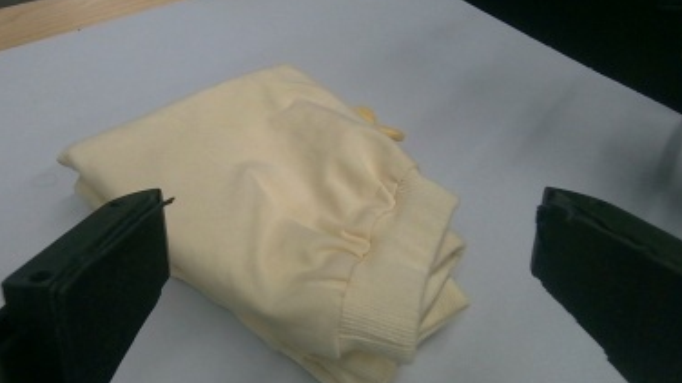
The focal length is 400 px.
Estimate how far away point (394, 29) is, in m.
0.414
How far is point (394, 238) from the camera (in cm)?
17.8
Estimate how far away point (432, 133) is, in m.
0.317
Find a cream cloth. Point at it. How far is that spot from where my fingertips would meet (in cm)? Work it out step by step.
Where the fingertips would meet: at (342, 206), depth ≈ 11.4 cm
Cream cloth: at (314, 242), depth ≈ 17.7 cm
Ahead = object depth - fingertip depth = 17.7 - 11.4 = 6.3 cm
Right of the fingertips ≈ -0.7 cm
Down from the fingertips ≈ 2.0 cm
Straight-line distance = √(ahead² + right² + down²) = √(6.3² + (-0.7)² + 2.0²) = 6.6 cm
